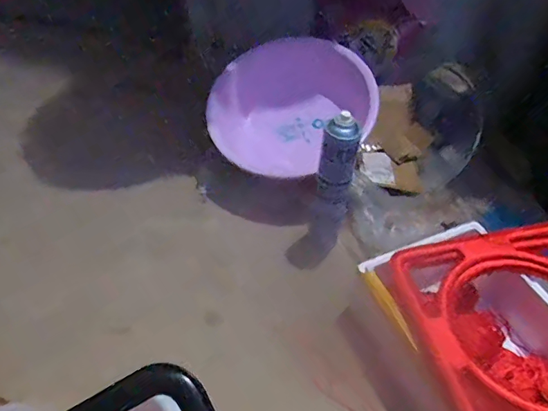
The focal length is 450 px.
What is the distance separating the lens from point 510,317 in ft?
2.584

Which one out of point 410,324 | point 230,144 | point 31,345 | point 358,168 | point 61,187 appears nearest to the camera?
point 410,324

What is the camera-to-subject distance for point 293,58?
1.092 metres

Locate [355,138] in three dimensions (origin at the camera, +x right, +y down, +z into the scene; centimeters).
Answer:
(14.1, -11.6, 78.7)

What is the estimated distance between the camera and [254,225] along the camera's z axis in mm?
986

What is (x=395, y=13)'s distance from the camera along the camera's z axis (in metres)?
1.097

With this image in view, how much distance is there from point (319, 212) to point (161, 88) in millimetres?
435

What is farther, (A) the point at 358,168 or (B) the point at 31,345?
(A) the point at 358,168

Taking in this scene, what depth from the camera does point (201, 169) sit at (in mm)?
1019

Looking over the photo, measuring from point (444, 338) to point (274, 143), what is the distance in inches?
26.63

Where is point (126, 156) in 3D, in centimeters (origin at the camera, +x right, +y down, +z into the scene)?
(-32.0, -10.7, 98.4)

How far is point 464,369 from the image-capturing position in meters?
0.627

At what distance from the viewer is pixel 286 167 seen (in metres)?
1.197

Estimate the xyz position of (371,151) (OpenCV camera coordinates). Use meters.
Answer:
(0.240, -0.133, 1.122)

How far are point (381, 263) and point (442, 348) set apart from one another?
0.178 m

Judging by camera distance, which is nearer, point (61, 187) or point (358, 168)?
point (61, 187)

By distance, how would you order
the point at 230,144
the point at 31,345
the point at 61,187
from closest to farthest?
1. the point at 31,345
2. the point at 61,187
3. the point at 230,144

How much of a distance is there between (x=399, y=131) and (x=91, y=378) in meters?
0.912

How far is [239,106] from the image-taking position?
44.82 inches

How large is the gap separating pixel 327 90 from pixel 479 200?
0.465 m

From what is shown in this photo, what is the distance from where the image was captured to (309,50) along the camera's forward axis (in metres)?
1.084

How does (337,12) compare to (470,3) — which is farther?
(337,12)

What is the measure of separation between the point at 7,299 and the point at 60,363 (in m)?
0.149
